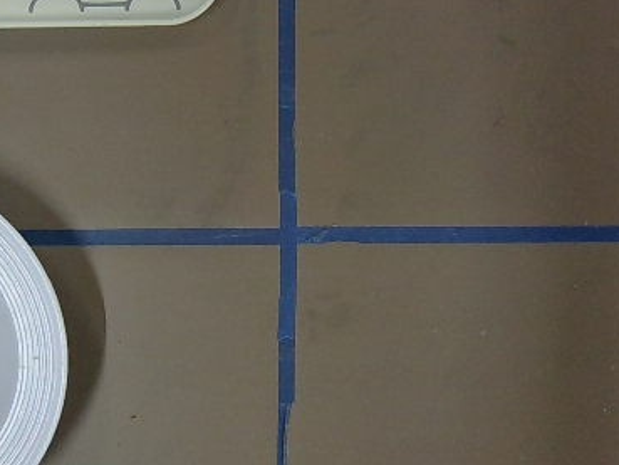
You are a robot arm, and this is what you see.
depth of pixel (510, 200)
A rough figure will do. Tell me briefly.
Answer:
Looks like 49 cm.
What's the range from the camera to pixel (208, 326)? A rough figure will do. Tell me briefly.
Answer:
47 cm from the camera.
Need depth of pixel (358, 408) from the camera. A rough figure will do. Tell me briefly.
Answer:
Roughly 49 cm.
How far are pixel (15, 42) and pixel (510, 200) from each other? A rough figure will do. Answer in a sentence.
Answer:
It's about 31 cm.
For the log: distance between pixel (591, 108) and pixel (34, 106)? A rough figure will do. Tell me briefly.
Answer:
About 33 cm, straight-line.
What depth does the camera see pixel (34, 106) at? A rough figure will do. Tell me briefly.
Answer:
45 cm, roughly.
Distance of pixel (287, 67) from the lens? A rough figure will do. Tell me briefly.
Answer:
46 cm.
Say how far pixel (358, 408) is from pixel (208, 326). A rough figure will do. Answer in a sentence.
Answer:
I'd say 10 cm.
